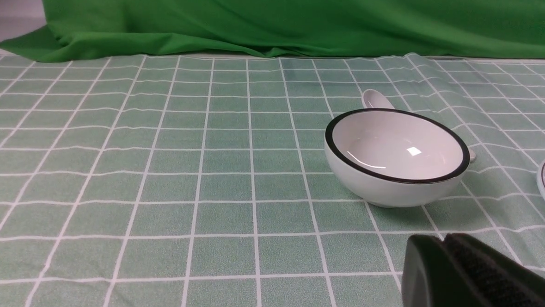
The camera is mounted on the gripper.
Query: dist the spot at <515, 11> to the spot at <47, 302>?
A) 37.0 centimetres
B) 132.0 centimetres
C) 69.9 centimetres
Result: C
Query: dist the spot at <83, 297> to the spot at <328, 274>?
A) 15.9 centimetres
B) 25.5 centimetres
C) 40.6 centimetres
Result: A
Query: dist the spot at <211, 234> to the spot at <362, 122>?
A) 29.6 centimetres
B) 16.5 centimetres
C) 94.7 centimetres
D) 52.9 centimetres
Result: B
Query: Compare the depth of the spot at <211, 234> and the spot at <47, 302>. Which is farther?
A) the spot at <47, 302>
B) the spot at <211, 234>
Result: B
Query: Work out how far the spot at <83, 297> is from the camera's viewpoint.
A) 94.0 centimetres
B) 49.7 centimetres
C) 26.3 centimetres
D) 13.9 centimetres
Result: C
Query: Looking at this photo, what's the depth of the spot at <362, 122>?
A) 37.4 centimetres
B) 76.1 centimetres
C) 154.6 centimetres
Result: A
Query: hey which is further back, the spot at <541, 263> or the spot at <515, 11>
A) the spot at <515, 11>
B) the spot at <541, 263>
Result: A
